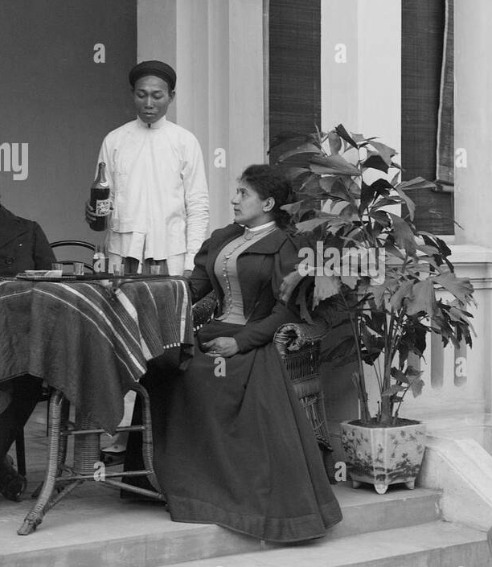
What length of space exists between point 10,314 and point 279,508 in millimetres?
1437

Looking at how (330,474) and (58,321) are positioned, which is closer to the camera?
(58,321)

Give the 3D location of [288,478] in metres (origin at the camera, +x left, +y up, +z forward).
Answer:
(-0.19, -0.86, 6.07)

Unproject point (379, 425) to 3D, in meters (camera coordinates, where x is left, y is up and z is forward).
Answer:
(-0.66, -0.71, 6.77)

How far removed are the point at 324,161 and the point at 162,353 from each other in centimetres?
132

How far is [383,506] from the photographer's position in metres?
6.51

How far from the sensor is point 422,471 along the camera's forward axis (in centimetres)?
690

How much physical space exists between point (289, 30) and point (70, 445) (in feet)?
11.5

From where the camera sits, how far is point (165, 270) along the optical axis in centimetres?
753

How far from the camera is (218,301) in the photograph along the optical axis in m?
6.78

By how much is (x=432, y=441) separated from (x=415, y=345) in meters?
0.55

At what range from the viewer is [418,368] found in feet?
23.7

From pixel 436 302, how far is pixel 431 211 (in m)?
3.16

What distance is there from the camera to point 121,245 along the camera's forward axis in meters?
7.53

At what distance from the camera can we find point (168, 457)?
244 inches

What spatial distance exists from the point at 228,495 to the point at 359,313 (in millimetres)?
1225

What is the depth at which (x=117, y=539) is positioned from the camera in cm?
571

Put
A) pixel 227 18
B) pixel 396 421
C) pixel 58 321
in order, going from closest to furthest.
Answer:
1. pixel 58 321
2. pixel 396 421
3. pixel 227 18

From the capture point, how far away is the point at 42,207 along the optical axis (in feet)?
40.3

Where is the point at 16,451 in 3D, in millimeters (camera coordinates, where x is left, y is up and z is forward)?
(1194, -877, 7231)

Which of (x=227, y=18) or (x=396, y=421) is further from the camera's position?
(x=227, y=18)

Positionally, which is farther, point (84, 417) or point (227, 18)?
point (227, 18)

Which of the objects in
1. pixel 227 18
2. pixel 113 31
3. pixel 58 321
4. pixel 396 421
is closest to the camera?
pixel 58 321
